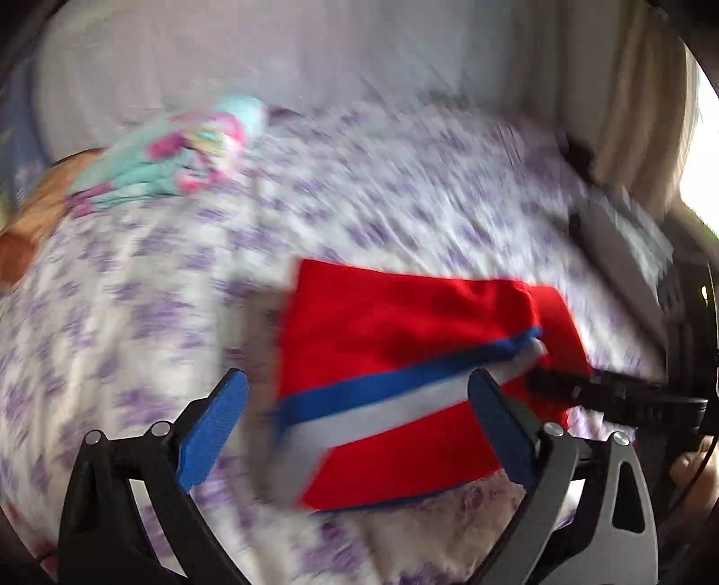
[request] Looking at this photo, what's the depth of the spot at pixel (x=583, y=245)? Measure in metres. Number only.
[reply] 0.371
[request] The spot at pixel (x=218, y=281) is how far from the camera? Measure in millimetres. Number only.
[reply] 272
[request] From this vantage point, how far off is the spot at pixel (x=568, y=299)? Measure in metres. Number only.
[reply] 0.307
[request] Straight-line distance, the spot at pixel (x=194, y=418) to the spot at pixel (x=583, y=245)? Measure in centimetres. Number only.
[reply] 56.5
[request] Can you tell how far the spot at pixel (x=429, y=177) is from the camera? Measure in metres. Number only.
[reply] 0.519
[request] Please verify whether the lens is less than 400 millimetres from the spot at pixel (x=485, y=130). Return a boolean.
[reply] false
